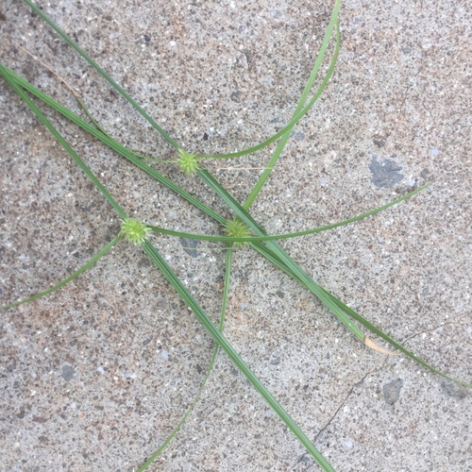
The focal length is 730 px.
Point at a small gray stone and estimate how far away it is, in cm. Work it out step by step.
Position in the image: (384, 172)
Edges: (370, 162), (398, 181)
Size in pixels = √((398 - 370)² + (181 - 162)²) = 34 px
Actual size ≈ 1.2 cm
Depth = focal length · actual size / size in pixels = 730 · 1.2 / 34 = 25.8 cm
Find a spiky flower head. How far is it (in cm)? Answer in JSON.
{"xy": [237, 230], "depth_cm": 25.2}
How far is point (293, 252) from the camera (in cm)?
26.2
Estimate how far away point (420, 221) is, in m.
0.267
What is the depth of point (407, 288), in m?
0.268
